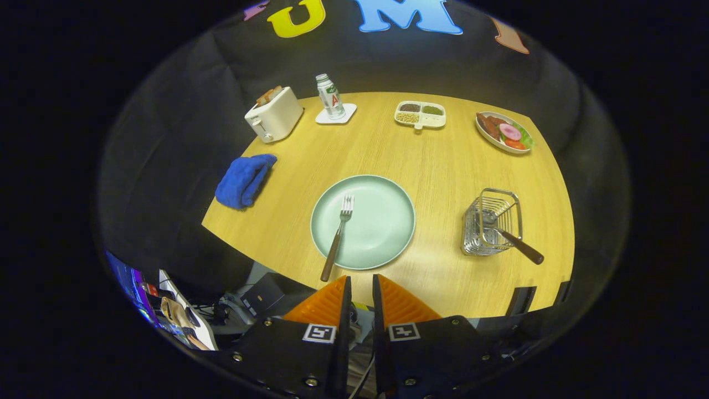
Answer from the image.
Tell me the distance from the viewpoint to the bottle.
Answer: 48 cm.
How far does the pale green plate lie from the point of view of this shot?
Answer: 34 cm.
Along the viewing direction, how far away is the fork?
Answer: 33 cm.
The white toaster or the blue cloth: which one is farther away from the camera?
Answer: The white toaster.
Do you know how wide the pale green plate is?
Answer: 21 cm.
